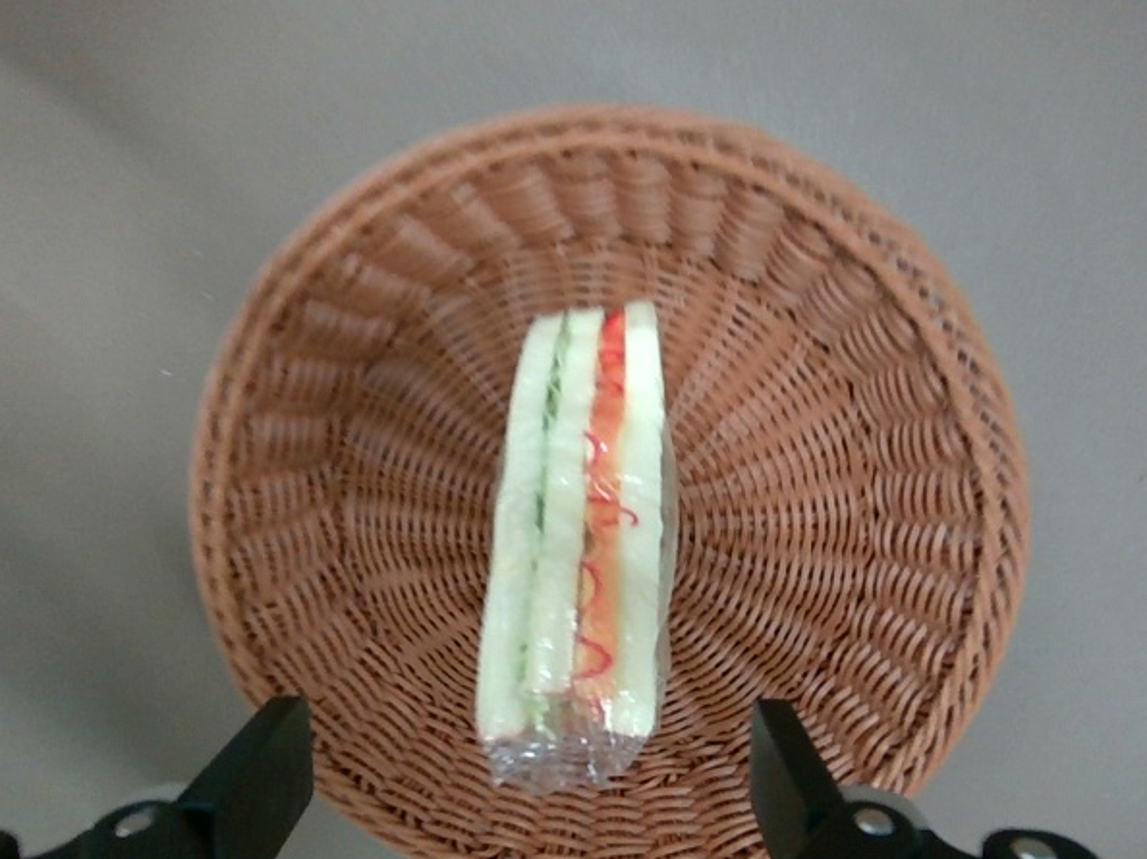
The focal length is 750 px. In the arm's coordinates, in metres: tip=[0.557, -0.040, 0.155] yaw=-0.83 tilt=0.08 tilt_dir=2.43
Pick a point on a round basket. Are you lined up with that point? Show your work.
Round basket: at (875, 481)
Where the gripper would land: (555, 648)
Error right in the image: about 0.112 m
Error up in the image: about 0.022 m
Image right, in the arm's axes = (cos(yaw), sin(yaw)) = (cos(-0.83), sin(-0.83)) = (0.675, -0.738)
Image up, in the arm's axes = (-sin(yaw), cos(yaw)) = (0.738, 0.675)
Move = error right * image right + error up * image up = 0.112 * (0.675, -0.738) + 0.022 * (0.738, 0.675) = (0.092, -0.068) m
New position = tip + move = (0.557, -0.040) + (0.092, -0.068) = (0.649, -0.108) m
Distance to move = sqrt(0.092^2 + (-0.068)^2) = 0.114 m
Lined up (within 0.02 m)? 0.114 >= 0.02, so no
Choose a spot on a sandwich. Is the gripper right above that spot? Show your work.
Sandwich: at (574, 531)
Where the gripper would land: (555, 648)
Error right in the image: about 0.003 m
Error up in the image: about 0.024 m
Image right, in the arm's axes = (cos(yaw), sin(yaw)) = (cos(-0.83), sin(-0.83)) = (0.675, -0.738)
Image up, in the arm's axes = (-sin(yaw), cos(yaw)) = (0.738, 0.675)
Move = error right * image right + error up * image up = 0.003 * (0.675, -0.738) + 0.024 * (0.738, 0.675) = (0.020, 0.014) m
New position = tip + move = (0.557, -0.040) + (0.020, 0.014) = (0.577, -0.026) m
Distance to move = sqrt(0.020^2 + 0.014^2) = 0.024 m
Lined up (within 0.02 m)? 0.024 >= 0.02, so no
